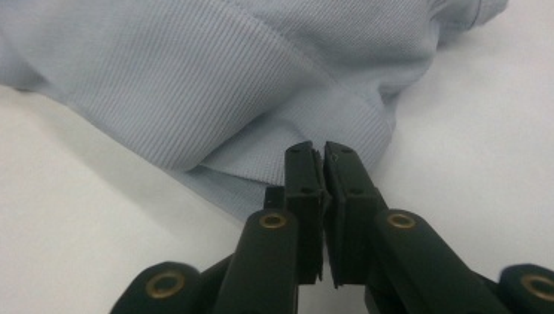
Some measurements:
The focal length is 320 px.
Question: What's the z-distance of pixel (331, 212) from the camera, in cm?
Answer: 8.3 cm

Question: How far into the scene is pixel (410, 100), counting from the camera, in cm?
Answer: 14.8 cm

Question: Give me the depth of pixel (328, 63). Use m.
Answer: 0.095 m

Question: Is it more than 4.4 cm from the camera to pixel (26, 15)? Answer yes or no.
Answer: yes

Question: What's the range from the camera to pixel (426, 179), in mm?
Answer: 131 mm

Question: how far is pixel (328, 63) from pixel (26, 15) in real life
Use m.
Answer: 0.094 m

